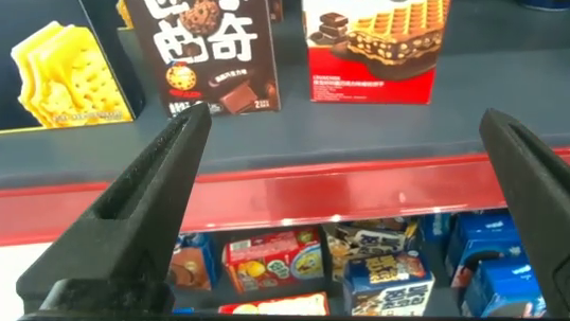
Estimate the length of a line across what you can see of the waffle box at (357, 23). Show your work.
Actual size ≈ 10.0 cm
Endpoints: (303, 23), (446, 23)
Size in pixels = 446 - 303 = 143 px
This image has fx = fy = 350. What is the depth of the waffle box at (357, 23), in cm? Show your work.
Depth = focal length * actual size / size in pixels = 350 * 10.0 / 143 = 24.5 cm
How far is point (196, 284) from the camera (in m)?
0.602
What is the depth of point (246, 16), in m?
0.228
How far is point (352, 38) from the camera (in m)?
0.251
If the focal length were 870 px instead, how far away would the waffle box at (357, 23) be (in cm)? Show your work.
Depth = focal length * actual size / size in pixels = 870 * 10.0 / 143 = 60.8 cm
